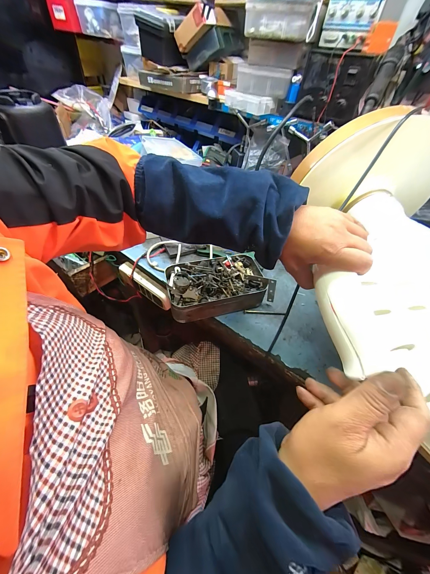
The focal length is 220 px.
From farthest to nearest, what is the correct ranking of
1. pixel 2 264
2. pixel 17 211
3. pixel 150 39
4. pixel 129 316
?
pixel 129 316 → pixel 150 39 → pixel 17 211 → pixel 2 264

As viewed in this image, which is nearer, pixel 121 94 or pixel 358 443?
pixel 358 443

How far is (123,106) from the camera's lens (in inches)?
49.31

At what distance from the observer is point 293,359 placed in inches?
16.43

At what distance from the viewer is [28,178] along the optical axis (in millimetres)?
213

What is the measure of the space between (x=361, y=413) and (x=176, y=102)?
130.2 centimetres

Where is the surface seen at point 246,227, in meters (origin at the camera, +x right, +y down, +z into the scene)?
(0.040, -0.075, 0.282)

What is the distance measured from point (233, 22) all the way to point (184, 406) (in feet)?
4.107

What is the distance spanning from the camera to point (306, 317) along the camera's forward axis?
0.494m

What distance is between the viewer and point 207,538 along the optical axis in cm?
20.4

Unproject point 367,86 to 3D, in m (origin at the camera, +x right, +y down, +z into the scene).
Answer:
(0.370, -0.487, 0.538)

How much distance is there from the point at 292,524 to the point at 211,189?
1.108 feet

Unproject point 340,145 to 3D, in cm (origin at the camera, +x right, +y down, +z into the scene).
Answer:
(22.4, -25.2, 39.4)

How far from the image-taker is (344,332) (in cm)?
24.7

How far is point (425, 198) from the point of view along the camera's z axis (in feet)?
1.623

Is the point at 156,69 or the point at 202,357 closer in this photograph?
the point at 202,357

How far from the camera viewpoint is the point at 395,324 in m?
0.258

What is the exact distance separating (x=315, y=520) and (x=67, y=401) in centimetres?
21.2

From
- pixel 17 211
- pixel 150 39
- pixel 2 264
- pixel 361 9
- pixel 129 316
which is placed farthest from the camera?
pixel 129 316

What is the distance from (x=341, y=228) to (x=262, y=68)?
66.9 cm

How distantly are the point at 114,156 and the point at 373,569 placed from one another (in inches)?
55.31

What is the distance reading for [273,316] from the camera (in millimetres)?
484

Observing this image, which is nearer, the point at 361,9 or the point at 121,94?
the point at 361,9
